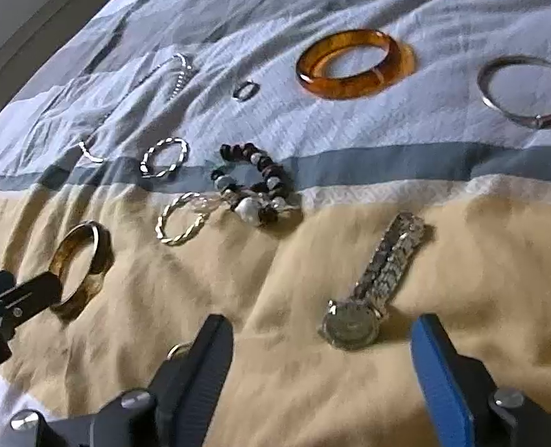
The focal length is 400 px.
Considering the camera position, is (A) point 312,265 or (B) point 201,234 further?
(B) point 201,234

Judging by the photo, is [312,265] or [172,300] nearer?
[312,265]

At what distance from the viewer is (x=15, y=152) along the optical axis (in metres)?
0.481

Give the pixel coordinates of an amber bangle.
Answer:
[354,63]

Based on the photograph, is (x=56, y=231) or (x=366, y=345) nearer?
(x=366, y=345)

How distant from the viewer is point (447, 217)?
0.558ft

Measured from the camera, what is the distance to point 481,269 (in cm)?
14.8

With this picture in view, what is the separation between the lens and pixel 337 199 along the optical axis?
0.679 ft

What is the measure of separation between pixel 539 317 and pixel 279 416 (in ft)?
0.355

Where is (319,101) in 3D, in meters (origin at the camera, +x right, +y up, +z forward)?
(0.028, 0.082, 0.259)

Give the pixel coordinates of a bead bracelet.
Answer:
[258, 186]

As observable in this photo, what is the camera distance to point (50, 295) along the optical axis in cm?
21.0

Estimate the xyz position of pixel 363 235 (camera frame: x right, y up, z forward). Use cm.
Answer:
(4.2, -0.6, 18.6)

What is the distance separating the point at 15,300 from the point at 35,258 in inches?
5.95

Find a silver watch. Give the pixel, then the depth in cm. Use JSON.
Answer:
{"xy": [374, 293], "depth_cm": 16.4}

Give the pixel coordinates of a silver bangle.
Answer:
(530, 89)

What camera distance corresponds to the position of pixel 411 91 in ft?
0.748

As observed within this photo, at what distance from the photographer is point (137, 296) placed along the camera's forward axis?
0.222m

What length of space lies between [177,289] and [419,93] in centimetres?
18.4

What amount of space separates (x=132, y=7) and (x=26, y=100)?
26.6cm

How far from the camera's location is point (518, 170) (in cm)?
16.9
